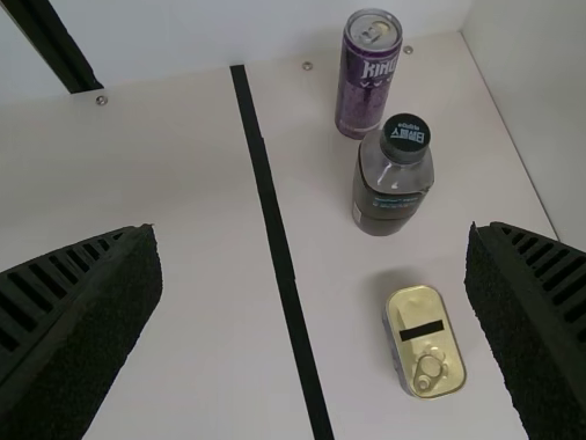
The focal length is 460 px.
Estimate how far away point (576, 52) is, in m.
0.439
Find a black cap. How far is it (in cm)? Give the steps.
Pixel: (405, 133)
Edge pixels: (397, 163), (412, 115)
Apparent size = √((412 - 397)² + (163 - 115)²) = 50 px
Actual size ≈ 4.1 cm
Depth = focal length × actual size / apparent size = 460 × 4.1 / 50 = 37.7 cm
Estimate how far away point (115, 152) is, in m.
0.524
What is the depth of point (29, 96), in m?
0.539
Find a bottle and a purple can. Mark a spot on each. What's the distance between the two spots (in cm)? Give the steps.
Bottle: at (393, 180), depth ≈ 39.1 cm
Purple can: at (372, 35), depth ≈ 42.4 cm
Difference in the image plane ≈ 13.8 cm
Depth difference = 42.4 - 39.1 = 3.3 cm
Straight-line distance = √(difference in the image plane² + depth difference²) = √(13.8² + 3.3²) = 14.2 cm
